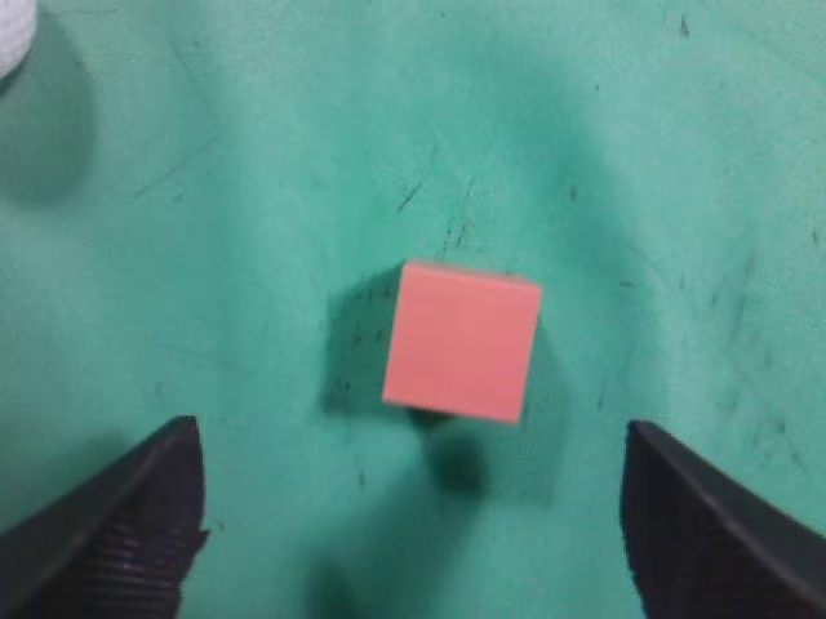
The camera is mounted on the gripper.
Operator: Please give the horizontal and the vertical move that line up the jaws with the cube block at pixel 463,338. (Unit: cm)
Robot: Shift 1.2 cm to the right and 0.5 cm up.
